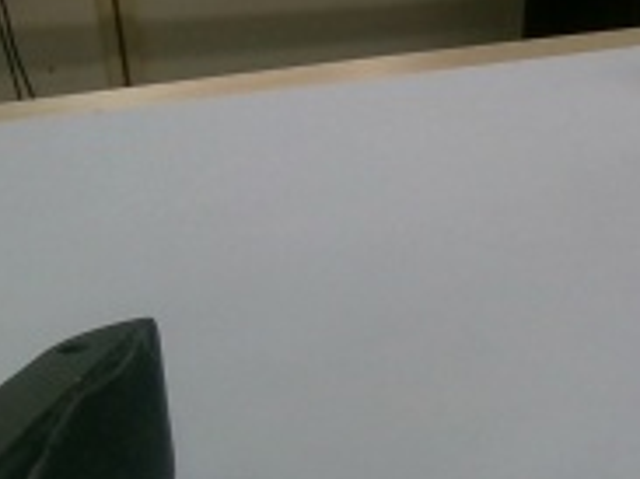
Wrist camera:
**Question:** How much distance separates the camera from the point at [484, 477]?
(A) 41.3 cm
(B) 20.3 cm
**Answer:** B

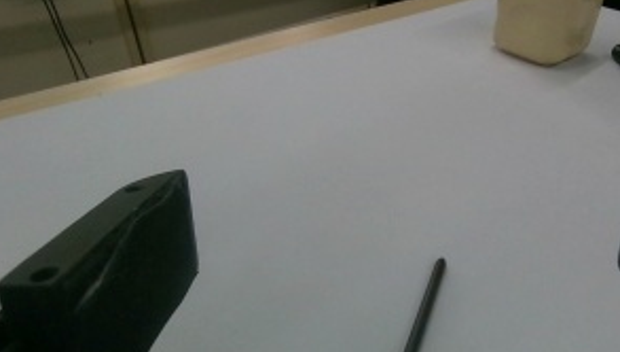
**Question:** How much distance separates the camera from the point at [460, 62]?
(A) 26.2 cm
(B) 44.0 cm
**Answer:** B

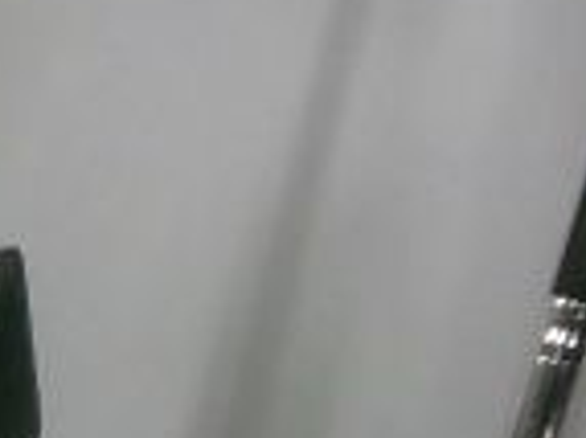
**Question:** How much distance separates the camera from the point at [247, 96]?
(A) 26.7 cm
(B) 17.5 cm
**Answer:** B

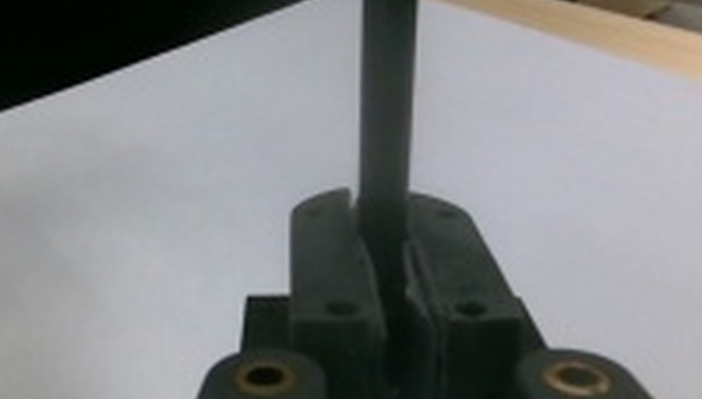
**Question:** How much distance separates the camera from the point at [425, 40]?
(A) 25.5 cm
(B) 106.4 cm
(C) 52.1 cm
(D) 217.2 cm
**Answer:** C

